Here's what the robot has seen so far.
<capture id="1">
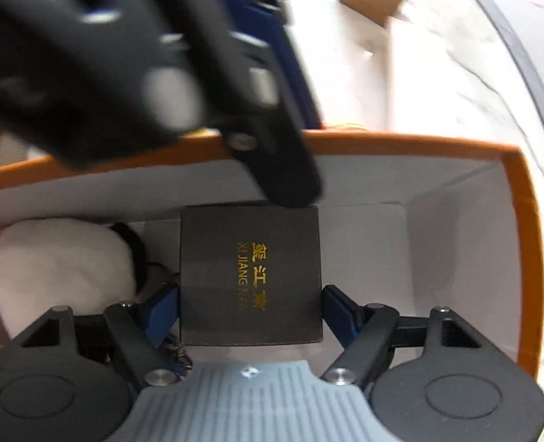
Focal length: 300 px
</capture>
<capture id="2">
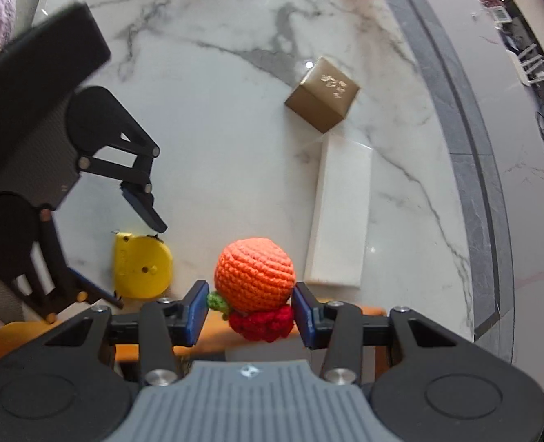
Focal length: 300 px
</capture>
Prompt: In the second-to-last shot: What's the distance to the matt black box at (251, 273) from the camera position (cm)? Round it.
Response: ~12 cm

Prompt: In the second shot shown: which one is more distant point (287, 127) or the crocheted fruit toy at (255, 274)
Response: point (287, 127)

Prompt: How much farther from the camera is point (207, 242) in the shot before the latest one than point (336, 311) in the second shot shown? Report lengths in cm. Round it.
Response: 3 cm

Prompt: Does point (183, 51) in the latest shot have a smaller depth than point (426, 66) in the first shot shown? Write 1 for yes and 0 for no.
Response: 0

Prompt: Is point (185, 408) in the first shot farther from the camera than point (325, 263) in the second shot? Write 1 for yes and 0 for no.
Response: 0

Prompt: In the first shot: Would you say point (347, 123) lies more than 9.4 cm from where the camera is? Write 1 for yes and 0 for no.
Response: 1

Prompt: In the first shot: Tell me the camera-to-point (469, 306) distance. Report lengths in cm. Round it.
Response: ~15 cm

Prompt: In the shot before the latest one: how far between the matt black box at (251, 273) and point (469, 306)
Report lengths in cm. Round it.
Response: ~13 cm

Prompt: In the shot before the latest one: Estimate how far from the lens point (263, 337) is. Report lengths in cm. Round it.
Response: ~12 cm

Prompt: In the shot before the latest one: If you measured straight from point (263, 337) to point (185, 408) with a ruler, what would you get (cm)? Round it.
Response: ~7 cm

